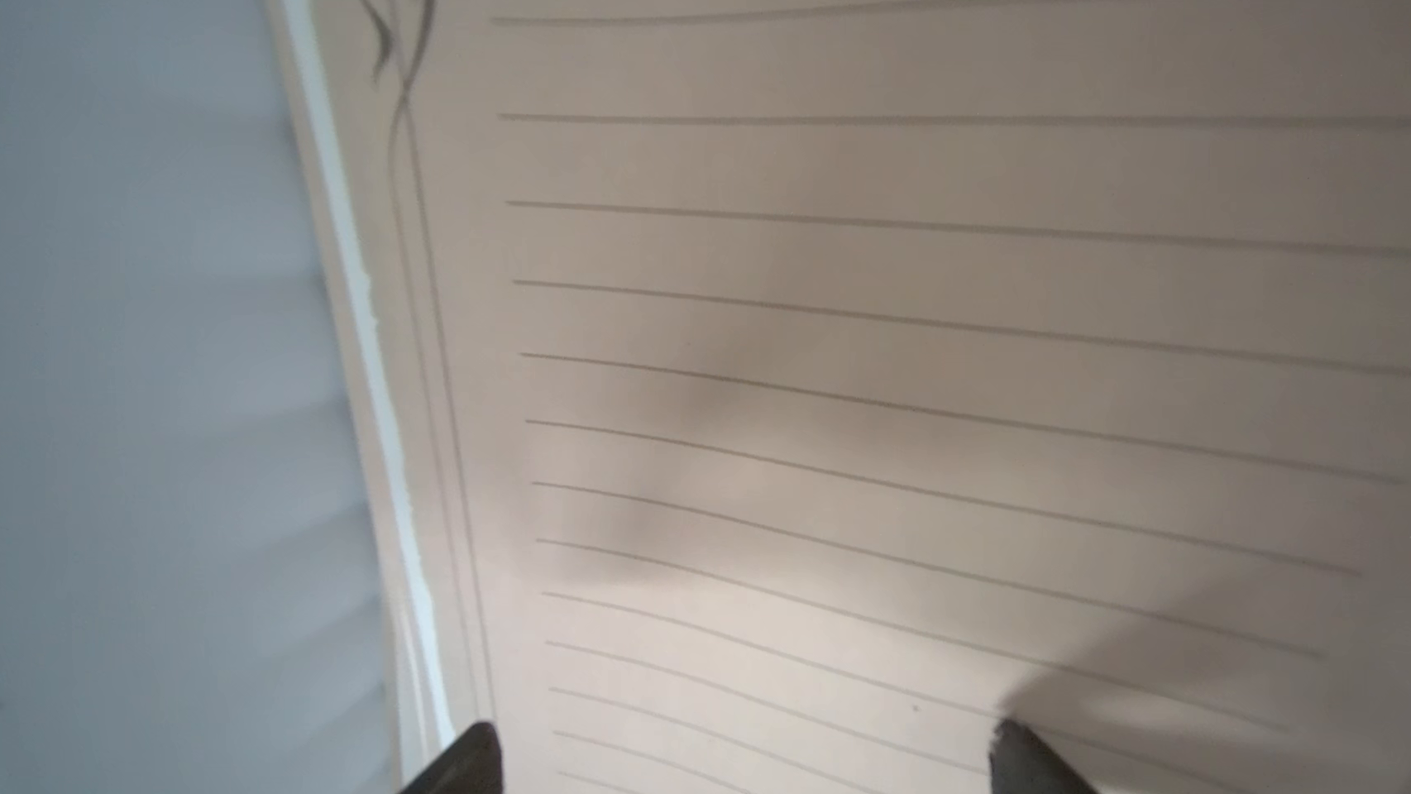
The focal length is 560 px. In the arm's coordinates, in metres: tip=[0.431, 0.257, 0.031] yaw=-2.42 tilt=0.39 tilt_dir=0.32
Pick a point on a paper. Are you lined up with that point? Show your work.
Paper: at (967, 340)
Spot straight below the gripper: (773, 684)
Offset right in the picture: about 0.028 m
Offset up in the picture: about 0.065 m
Picture right, in the arm's axes = (cos(yaw), sin(yaw)) = (cos(-2.42), sin(-2.42)) = (-0.751, -0.661)
Picture up, in the arm's axes = (-sin(yaw), cos(yaw)) = (0.661, -0.751)
Move = offset right * picture right + offset up * picture up = 0.028 * (-0.751, -0.661) + 0.065 * (0.661, -0.751) = (0.022, -0.067) m
Goal = tip + move = (0.431, 0.257) + (0.022, -0.067) = (0.453, 0.190) m
Distance to move = sqrt(0.022^2 + (-0.067)^2) = 0.071 m
Lined up (within 0.02 m)? 0.071 >= 0.02, so no
